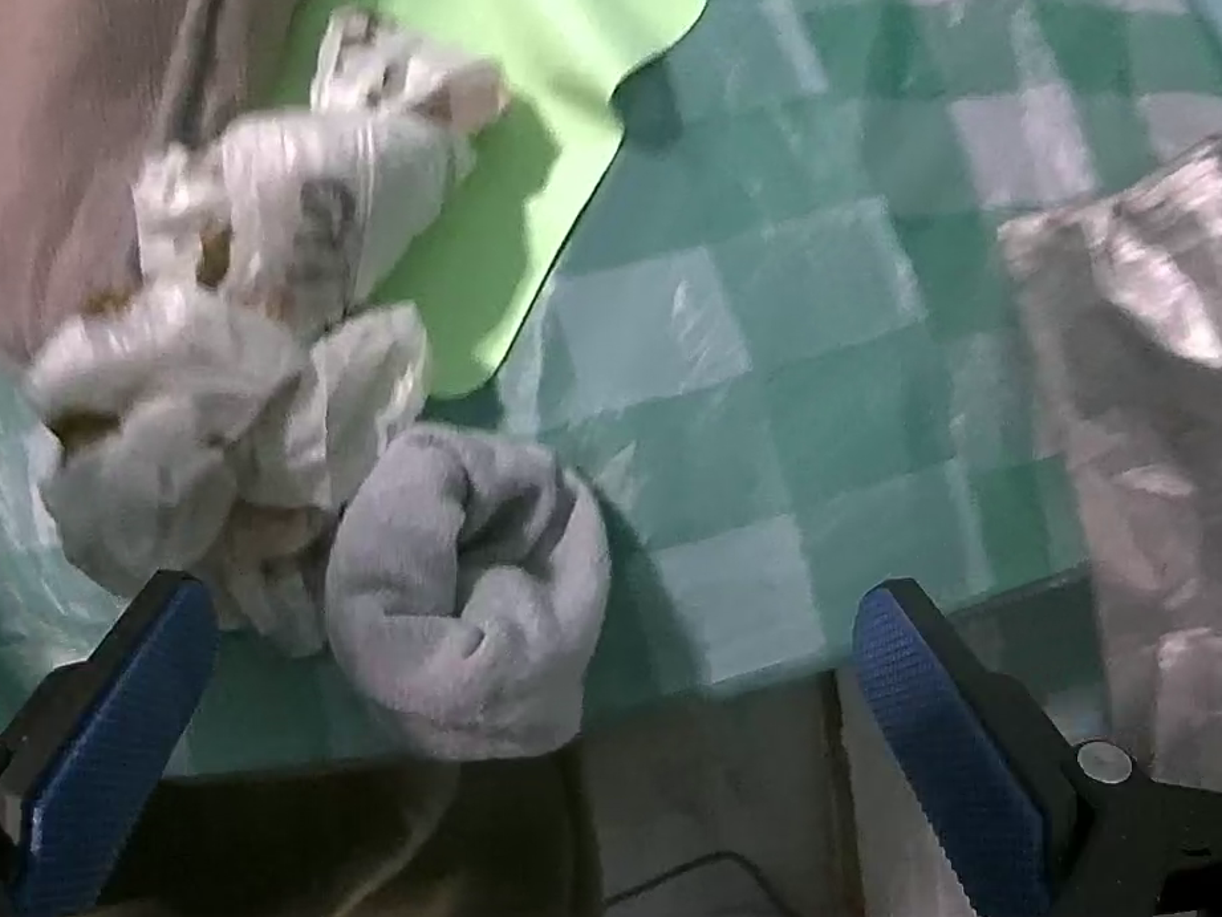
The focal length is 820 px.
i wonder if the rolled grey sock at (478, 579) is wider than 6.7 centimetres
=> nope
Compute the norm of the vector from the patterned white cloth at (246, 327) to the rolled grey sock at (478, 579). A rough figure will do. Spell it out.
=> six centimetres
